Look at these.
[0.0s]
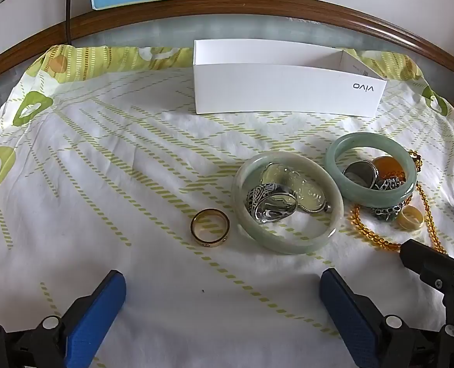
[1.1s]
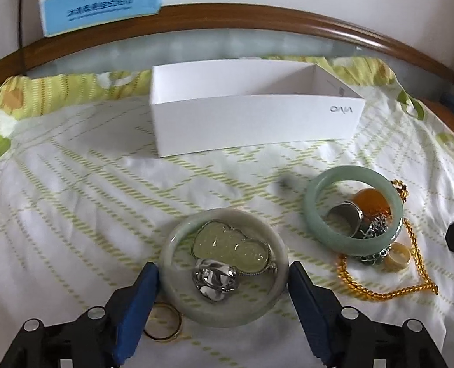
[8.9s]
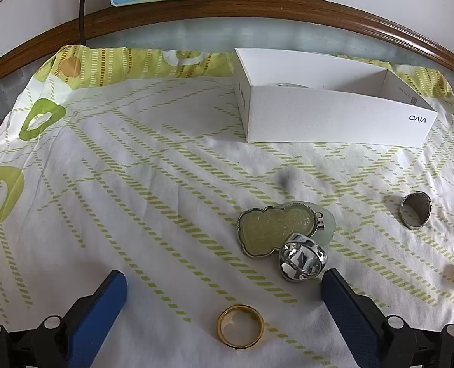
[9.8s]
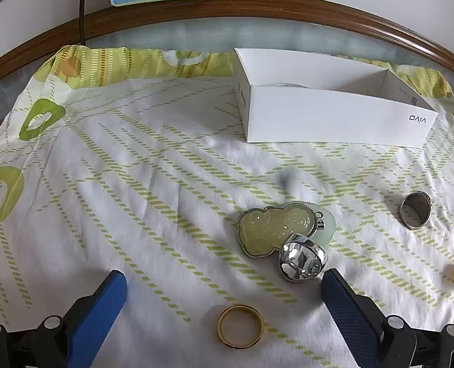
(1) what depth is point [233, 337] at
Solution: roughly 92 millimetres
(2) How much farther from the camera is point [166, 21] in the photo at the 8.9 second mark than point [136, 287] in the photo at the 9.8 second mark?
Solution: 150 millimetres
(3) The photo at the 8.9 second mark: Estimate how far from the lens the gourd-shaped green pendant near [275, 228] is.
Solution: roughly 127 millimetres
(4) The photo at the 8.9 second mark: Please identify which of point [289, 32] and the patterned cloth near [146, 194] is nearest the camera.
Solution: the patterned cloth near [146, 194]
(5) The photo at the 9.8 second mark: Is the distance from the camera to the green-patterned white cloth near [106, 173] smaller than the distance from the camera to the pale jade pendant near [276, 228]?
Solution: no
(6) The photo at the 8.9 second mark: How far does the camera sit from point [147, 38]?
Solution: roughly 284 millimetres
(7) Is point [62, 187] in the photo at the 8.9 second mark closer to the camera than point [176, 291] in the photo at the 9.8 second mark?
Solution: no
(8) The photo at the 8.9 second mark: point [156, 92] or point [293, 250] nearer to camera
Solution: point [293, 250]
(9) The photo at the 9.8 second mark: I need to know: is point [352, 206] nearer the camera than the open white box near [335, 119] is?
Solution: yes
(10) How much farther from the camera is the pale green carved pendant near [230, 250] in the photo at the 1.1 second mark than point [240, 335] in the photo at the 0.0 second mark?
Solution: 36 millimetres
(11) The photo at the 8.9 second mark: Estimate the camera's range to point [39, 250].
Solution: roughly 115 millimetres
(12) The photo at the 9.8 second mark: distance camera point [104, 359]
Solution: roughly 79 millimetres
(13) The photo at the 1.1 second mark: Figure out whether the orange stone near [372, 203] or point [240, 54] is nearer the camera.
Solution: the orange stone near [372, 203]
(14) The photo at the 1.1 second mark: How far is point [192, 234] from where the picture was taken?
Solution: roughly 138 millimetres
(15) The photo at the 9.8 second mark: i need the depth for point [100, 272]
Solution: roughly 110 millimetres
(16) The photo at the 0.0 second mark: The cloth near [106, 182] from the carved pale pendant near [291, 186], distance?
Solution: roughly 124 millimetres
